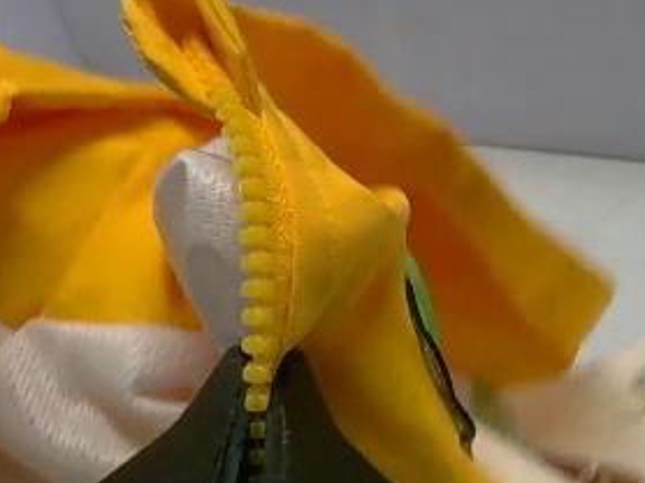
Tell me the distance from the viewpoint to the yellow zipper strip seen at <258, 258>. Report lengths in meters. Estimated at 0.123 meters.
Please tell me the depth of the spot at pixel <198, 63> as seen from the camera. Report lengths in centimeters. The spot at pixel <198, 63> sits about 13.6 centimeters away.
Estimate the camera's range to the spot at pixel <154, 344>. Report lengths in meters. Approximately 0.168 meters.
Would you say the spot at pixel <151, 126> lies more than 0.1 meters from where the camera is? Yes.
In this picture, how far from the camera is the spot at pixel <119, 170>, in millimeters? Close to 199 millimeters.
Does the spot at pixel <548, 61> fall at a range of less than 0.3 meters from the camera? No.
